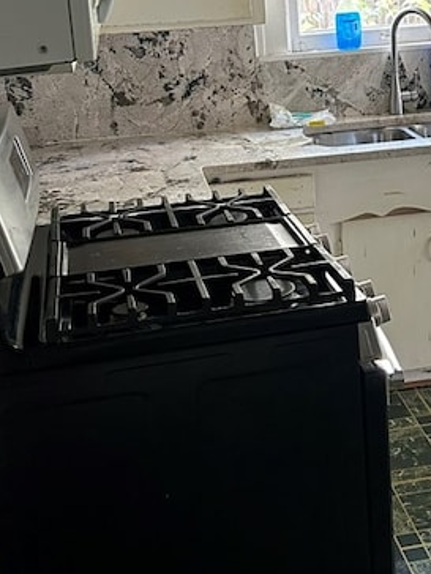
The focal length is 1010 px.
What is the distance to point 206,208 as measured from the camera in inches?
88.5

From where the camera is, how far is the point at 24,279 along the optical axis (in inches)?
64.4

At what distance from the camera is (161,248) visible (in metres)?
1.99

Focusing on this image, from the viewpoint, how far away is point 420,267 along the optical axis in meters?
3.31

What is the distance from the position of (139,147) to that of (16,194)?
1.62 metres

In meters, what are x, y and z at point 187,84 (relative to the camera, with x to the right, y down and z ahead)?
(-0.10, -0.72, 3.57)

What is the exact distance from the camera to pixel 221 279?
178cm

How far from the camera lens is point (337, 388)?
169 cm

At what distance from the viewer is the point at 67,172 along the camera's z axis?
10.1 ft

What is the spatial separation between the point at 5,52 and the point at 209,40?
2208 millimetres

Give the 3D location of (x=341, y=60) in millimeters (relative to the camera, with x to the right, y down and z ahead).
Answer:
(463, -835, 3628)

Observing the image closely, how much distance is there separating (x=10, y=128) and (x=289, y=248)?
0.62 metres

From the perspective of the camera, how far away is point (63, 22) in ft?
4.64

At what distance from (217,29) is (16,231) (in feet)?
6.55

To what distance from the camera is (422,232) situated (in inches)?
129

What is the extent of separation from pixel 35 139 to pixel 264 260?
188cm

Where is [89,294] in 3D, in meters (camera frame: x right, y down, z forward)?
(-0.21, 0.01, 1.76)
